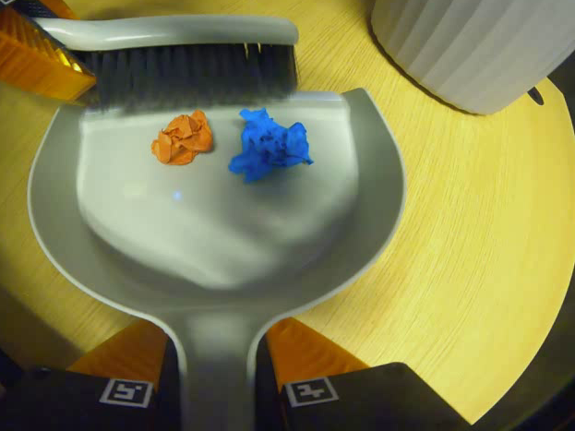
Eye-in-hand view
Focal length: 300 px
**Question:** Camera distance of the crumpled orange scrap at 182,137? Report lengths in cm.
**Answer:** The depth is 16.9cm.

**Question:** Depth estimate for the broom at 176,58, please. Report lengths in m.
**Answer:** The camera is 0.140m from the broom at 176,58.

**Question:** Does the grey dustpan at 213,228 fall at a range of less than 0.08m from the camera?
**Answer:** No.

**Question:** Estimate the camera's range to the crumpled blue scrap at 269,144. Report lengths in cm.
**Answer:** It's about 17.7cm away.

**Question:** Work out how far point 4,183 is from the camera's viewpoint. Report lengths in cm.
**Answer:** Somewhere near 15.9cm.

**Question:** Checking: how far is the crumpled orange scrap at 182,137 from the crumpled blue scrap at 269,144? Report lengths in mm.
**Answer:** Around 55mm, point to point.

